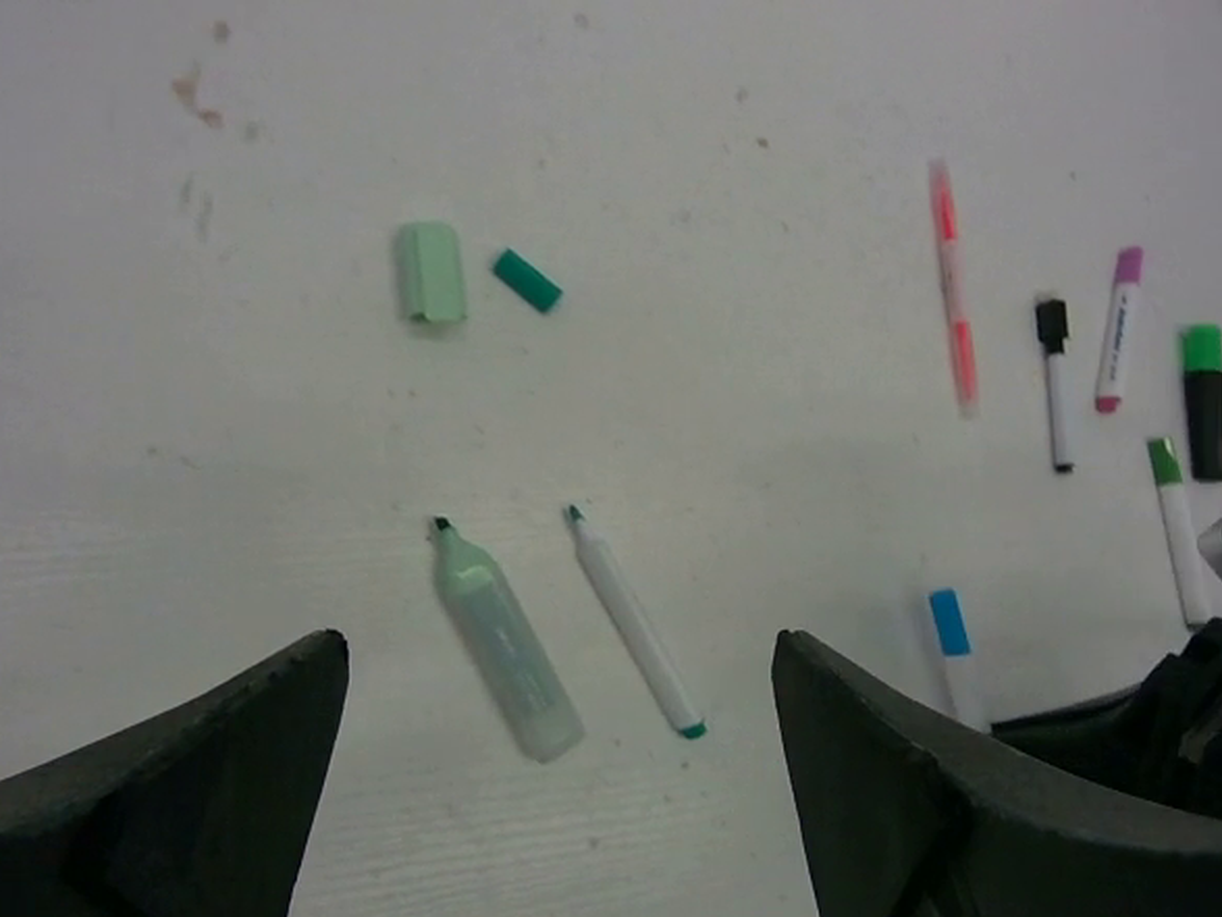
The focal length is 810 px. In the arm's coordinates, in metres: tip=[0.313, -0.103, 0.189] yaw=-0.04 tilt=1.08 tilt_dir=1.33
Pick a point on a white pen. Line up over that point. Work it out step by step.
White pen: pixel (616, 593)
Where the gripper would land: (426, 654)
Offset right in the image ~ 0.076 m
Offset up in the image ~ 0.026 m
Image right, in the arm's axes = (cos(yaw), sin(yaw)) = (cos(-0.04), sin(-0.04)) = (0.999, -0.040)
Image up, in the arm's axes = (-sin(yaw), cos(yaw)) = (0.040, 0.999)
Move = offset right * image right + offset up * image up = 0.076 * (0.999, -0.040) + 0.026 * (0.040, 0.999) = (0.077, 0.023) m
Goal = tip + move = (0.313, -0.103) + (0.077, 0.023) = (0.390, -0.080) m
Distance to move = sqrt(0.077**2 + 0.023**2) = 0.080 m
Lined up before the move (within 0.02 m)? 0.080 >= 0.02, so no
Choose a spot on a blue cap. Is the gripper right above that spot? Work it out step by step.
Blue cap: pixel (948, 622)
Where the gripper would land: (426, 654)
Offset right in the image ~ 0.260 m
Offset up in the image ~ 0.017 m
Image right, in the arm's axes = (cos(yaw), sin(yaw)) = (cos(-0.04), sin(-0.04)) = (0.999, -0.040)
Image up, in the arm's axes = (-sin(yaw), cos(yaw)) = (0.040, 0.999)
Move = offset right * image right + offset up * image up = 0.260 * (0.999, -0.040) + 0.017 * (0.040, 0.999) = (0.260, 0.007) m
Goal = tip + move = (0.313, -0.103) + (0.260, 0.007) = (0.573, -0.096) m
Distance to move = sqrt(0.260**2 + 0.007**2) = 0.260 m
Lined up (within 0.02 m)? 0.260 >= 0.02, so no
